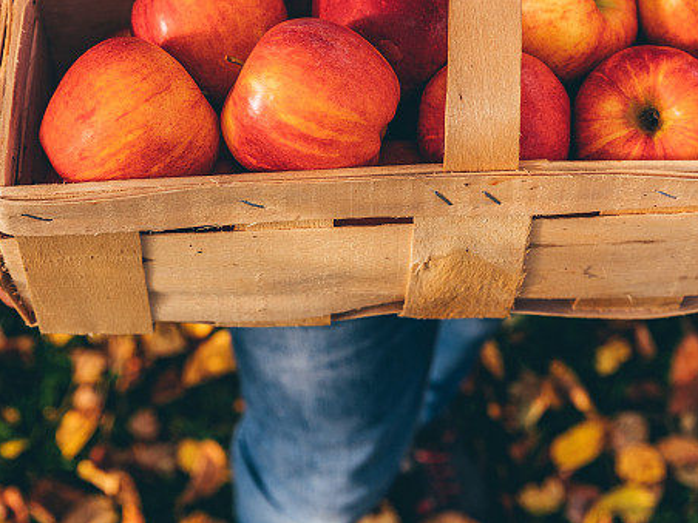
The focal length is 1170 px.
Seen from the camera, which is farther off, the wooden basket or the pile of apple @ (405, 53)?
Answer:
The pile of apple is the more distant one.
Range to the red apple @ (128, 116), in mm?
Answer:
Approximately 477 millimetres.
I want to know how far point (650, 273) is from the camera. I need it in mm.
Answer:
That's 532 millimetres.
